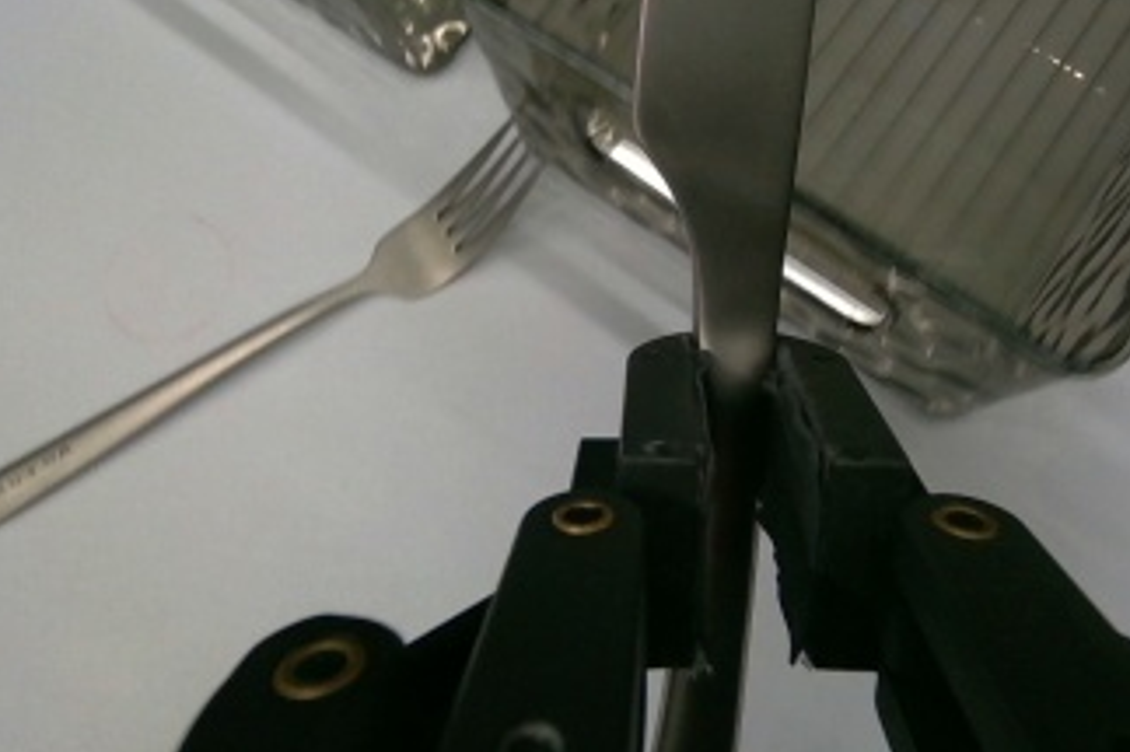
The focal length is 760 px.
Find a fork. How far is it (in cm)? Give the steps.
Position in the image: (435, 243)
Endpoints: (12, 517), (537, 162)
Span in pixels = √((537 − 12)² + (517 − 162)²) = 634 px
True span ≈ 17.7 cm
Distance from the camera = focal length × true span / span in pixels = 760 × 17.7 / 634 = 21.2 cm
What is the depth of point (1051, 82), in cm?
22.3
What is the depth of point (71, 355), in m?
0.220
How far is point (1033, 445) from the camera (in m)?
0.199
